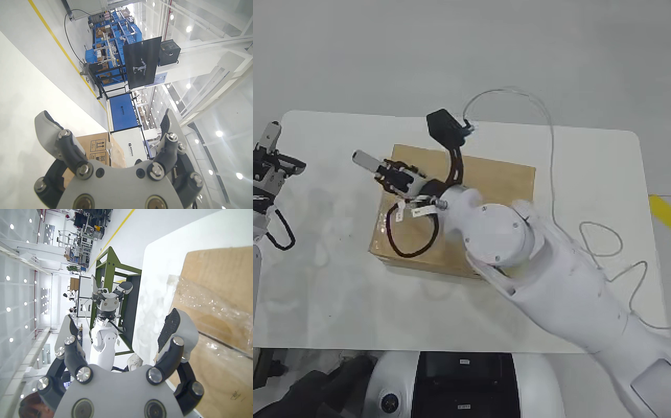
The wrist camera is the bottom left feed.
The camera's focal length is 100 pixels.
From the lens, the box at pixel (221, 274) is about 0.4 feet away.
The depth of the spot at (199, 304) is 0.4 feet.
Of the spot at (121, 219) and the spot at (109, 240), the one farther from the camera is the spot at (109, 240).
The camera's distance to the spot at (198, 222) comes out to 0.8 feet.
Out of the spot at (89, 215) and the spot at (189, 259), closest to the camera is the spot at (189, 259).
The Euclidean distance from the spot at (22, 362) to the box at pixel (221, 274) measures 22.8 feet.
